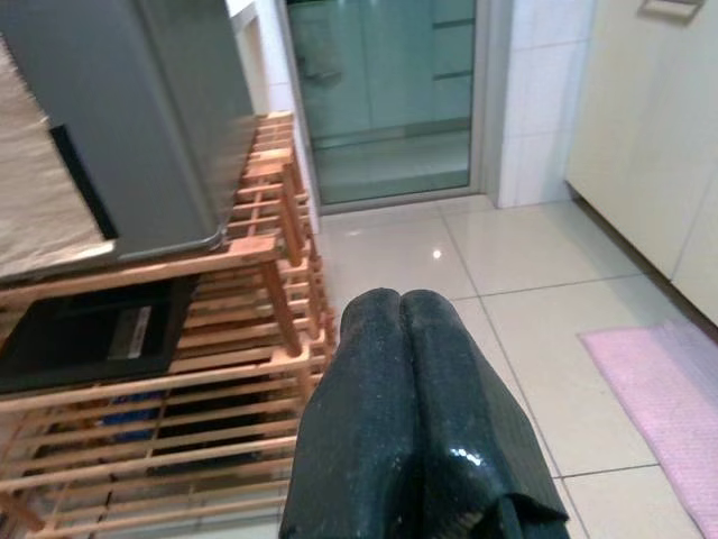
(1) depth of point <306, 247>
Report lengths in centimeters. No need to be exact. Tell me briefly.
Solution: The depth is 80 cm.
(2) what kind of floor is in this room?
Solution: shiny pale tiles
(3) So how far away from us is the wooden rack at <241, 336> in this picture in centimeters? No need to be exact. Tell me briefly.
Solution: The camera is 64 cm from the wooden rack at <241, 336>.
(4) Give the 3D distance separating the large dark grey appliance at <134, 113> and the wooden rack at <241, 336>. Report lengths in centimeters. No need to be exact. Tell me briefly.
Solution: Roughly 34 cm in a straight line.
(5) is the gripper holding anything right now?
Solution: no, nothing
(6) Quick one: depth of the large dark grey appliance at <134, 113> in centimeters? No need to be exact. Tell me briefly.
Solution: Looks like 39 cm.
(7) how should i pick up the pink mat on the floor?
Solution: pinch it by an edge and lift slowly, since it's soft and will fold.
